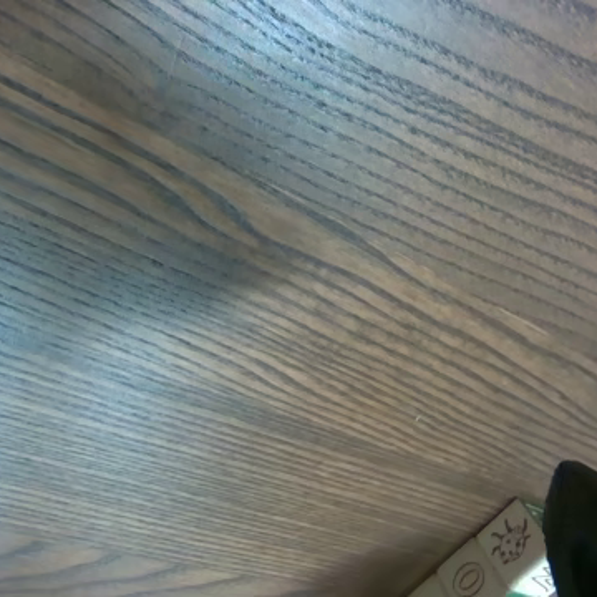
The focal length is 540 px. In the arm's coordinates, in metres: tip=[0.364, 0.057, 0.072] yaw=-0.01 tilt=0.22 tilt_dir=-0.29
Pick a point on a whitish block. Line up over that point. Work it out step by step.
Whitish block: pixel (509, 539)
Spot straight below the gripper: (198, 280)
Gap right in the image ≈ 0.139 m
Gap up in the image ≈ -0.148 m
Image right, in the arm's axes = (cos(yaw), sin(yaw)) = (cos(-0.01), sin(-0.01)) = (1.000, -0.010)
Image up, in the arm's axes = (-sin(yaw), cos(yaw)) = (0.010, 1.000)
Move = gap right · image right + gap up · image up = 0.139 · (1.000, -0.010) + (-0.148) · (0.010, 1.000) = (0.138, -0.149) m
Target = tip + move = (0.364, 0.057) + (0.138, -0.149) = (0.502, -0.092) m
Length of the move = √(0.138² + (-0.149)²) = 0.203 m
Lined up before moving (within 0.02 m)? 0.203 ≥ 0.02, so no
